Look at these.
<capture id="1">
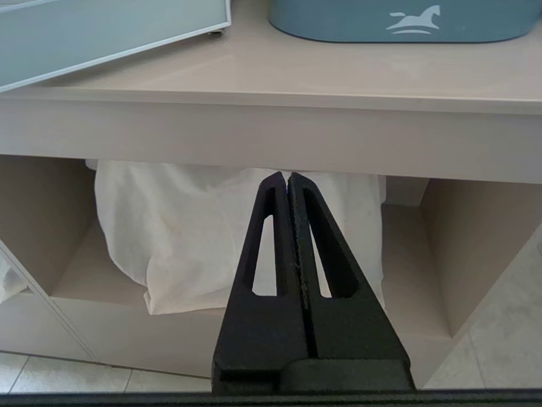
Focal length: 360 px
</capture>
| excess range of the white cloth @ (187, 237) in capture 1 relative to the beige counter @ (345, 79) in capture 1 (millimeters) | 307 |
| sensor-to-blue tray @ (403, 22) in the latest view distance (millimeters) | 423 |
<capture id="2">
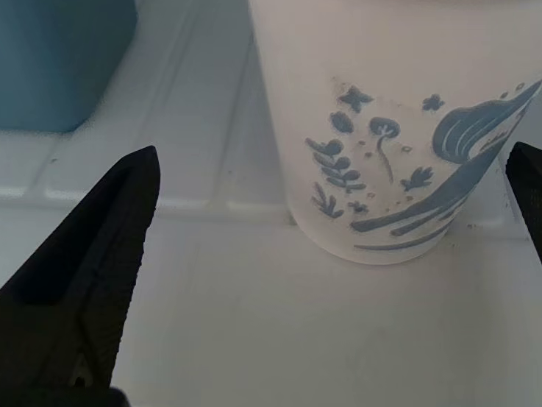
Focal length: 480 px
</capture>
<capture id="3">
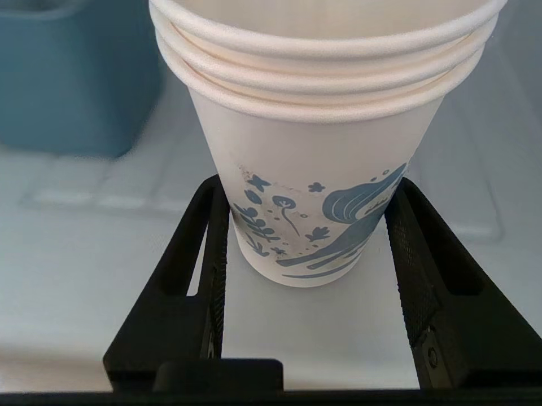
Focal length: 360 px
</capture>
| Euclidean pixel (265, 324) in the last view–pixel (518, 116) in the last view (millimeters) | 181 |
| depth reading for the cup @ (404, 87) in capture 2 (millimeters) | 78 |
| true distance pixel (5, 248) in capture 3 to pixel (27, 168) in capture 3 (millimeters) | 47 |
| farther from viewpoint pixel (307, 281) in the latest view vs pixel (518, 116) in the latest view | pixel (518, 116) in the latest view |
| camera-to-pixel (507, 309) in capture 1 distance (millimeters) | 1187 |
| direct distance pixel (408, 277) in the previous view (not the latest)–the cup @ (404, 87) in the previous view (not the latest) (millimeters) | 79 |
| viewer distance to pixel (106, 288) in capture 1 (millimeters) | 787 |
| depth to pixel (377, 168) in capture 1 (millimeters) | 435 |
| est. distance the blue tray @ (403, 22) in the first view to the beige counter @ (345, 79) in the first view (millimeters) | 113 |
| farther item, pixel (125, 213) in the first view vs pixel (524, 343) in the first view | pixel (524, 343) in the first view |
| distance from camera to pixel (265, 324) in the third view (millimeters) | 143 |
